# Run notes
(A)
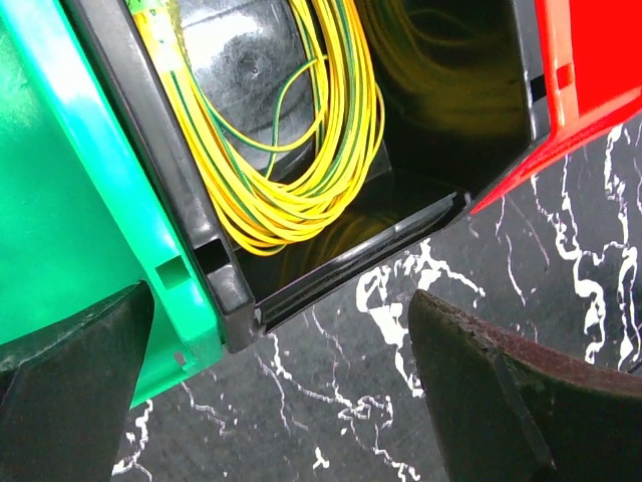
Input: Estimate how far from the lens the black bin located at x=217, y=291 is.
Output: ~11cm
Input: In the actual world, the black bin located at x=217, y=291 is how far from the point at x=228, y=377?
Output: ~10cm
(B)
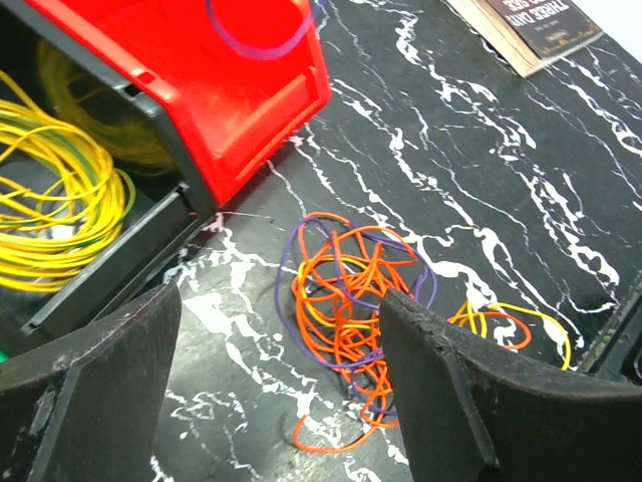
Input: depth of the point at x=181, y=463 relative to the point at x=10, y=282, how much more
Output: ~3cm
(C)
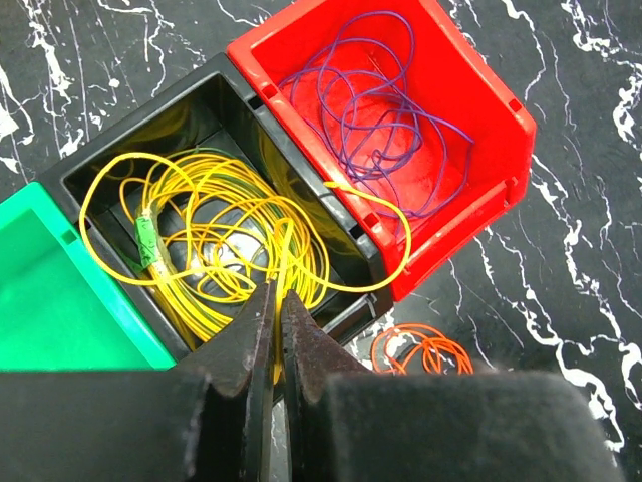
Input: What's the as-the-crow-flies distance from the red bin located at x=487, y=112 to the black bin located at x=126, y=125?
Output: ~21cm
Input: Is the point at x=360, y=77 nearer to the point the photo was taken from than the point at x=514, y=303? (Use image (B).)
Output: no
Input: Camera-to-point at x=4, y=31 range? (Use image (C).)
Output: ~29cm
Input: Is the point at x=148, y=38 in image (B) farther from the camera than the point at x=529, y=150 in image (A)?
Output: yes
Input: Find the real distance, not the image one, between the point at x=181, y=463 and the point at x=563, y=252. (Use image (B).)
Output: ~31cm
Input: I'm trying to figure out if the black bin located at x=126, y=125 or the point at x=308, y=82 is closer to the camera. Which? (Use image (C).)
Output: the black bin located at x=126, y=125
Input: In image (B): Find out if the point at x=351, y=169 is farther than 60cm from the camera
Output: no
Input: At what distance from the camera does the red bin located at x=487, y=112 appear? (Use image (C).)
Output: ~27cm
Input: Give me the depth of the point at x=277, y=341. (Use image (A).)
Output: ~21cm
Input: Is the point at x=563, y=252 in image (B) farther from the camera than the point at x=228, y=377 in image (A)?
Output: yes
